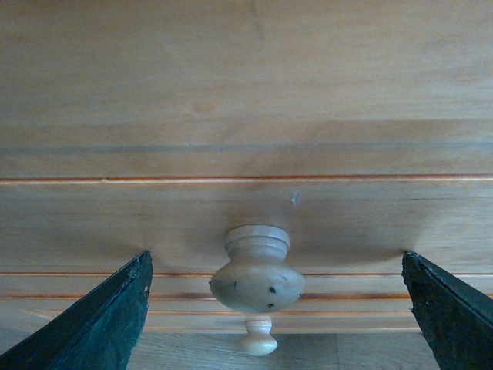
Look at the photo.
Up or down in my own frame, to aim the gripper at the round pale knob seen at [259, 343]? down
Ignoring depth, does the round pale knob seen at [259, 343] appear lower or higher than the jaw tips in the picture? lower
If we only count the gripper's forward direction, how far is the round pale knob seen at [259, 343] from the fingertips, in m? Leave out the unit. 0.047
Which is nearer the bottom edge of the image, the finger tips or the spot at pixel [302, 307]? the spot at pixel [302, 307]
